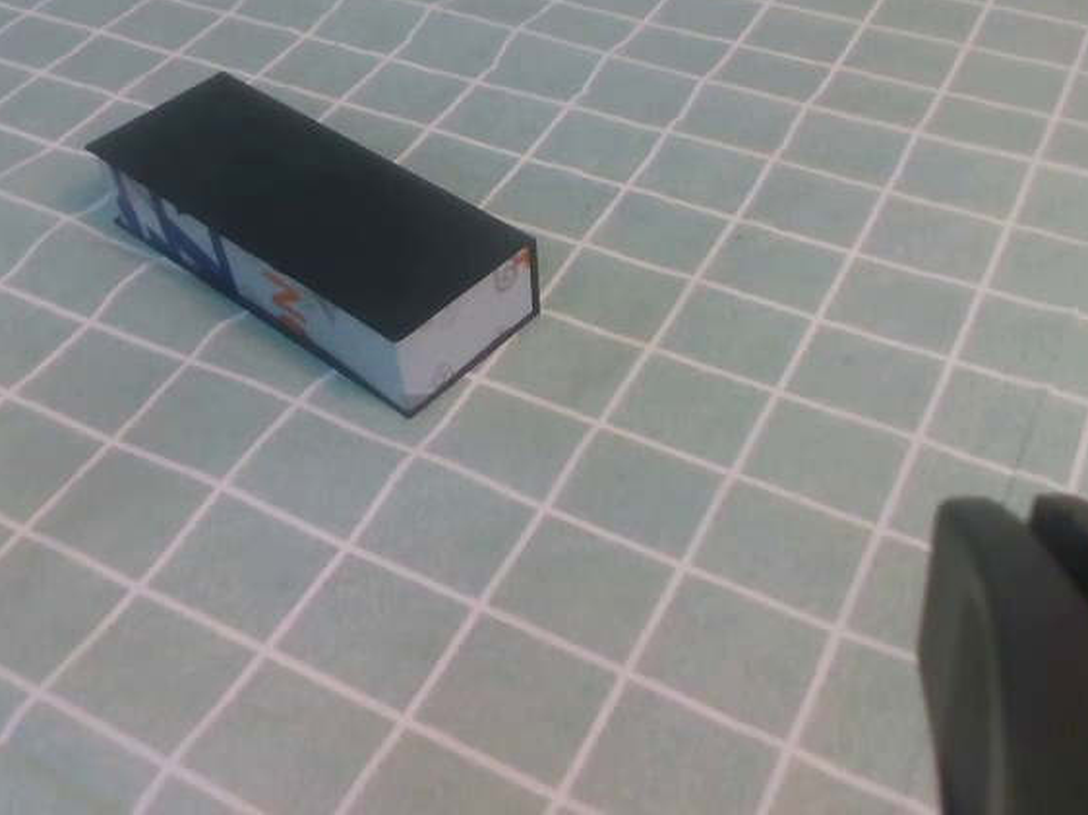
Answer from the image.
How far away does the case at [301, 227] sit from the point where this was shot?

41.4 centimeters

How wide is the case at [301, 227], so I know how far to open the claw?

7.5 centimeters

